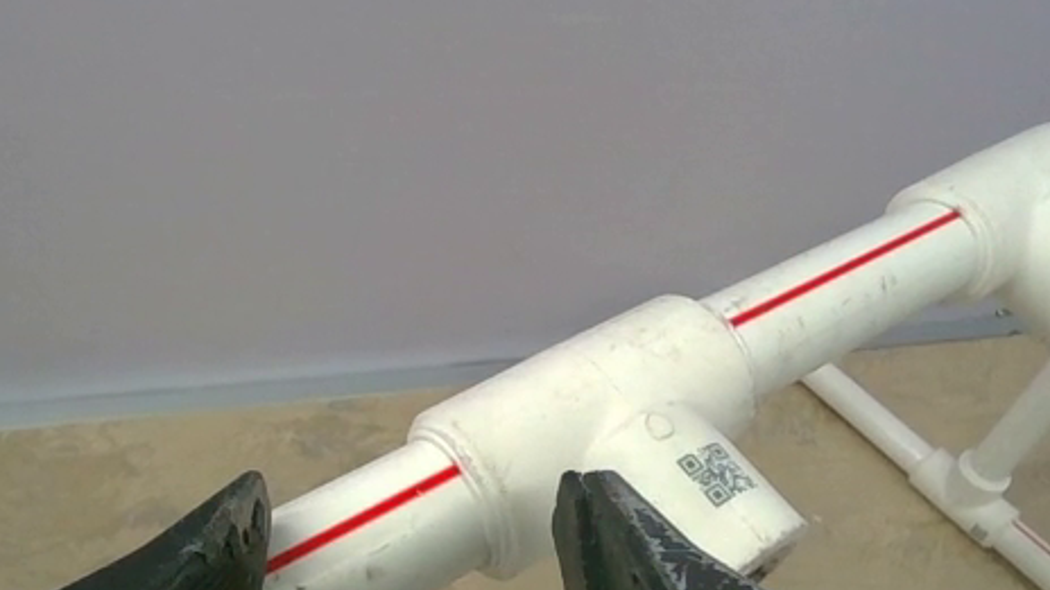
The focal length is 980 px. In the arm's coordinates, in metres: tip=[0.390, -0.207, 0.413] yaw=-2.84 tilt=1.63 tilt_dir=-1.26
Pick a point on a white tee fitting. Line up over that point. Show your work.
White tee fitting: at (652, 365)
Going straight down, the gripper lands at: (431, 512)
Offset right in the picture ≈ 0.039 m
Offset up in the picture ≈ 0.033 m
Picture right, in the arm's axes = (cos(yaw), sin(yaw)) = (cos(-2.84), sin(-2.84)) = (-0.955, -0.297)
Picture up, in the arm's axes = (-sin(yaw), cos(yaw)) = (0.297, -0.955)
Move = offset right × picture right + offset up × picture up = 0.039 × (-0.955, -0.297) + 0.033 × (0.297, -0.955) = (-0.027, -0.043) m
Goal = tip + move = (0.390, -0.207) + (-0.027, -0.043) = (0.363, -0.250) m
Length of the move = √((-0.027)² + (-0.043)²) = 0.051 m
Lined up already (within 0.02 m)? 0.051 ≥ 0.02, so no
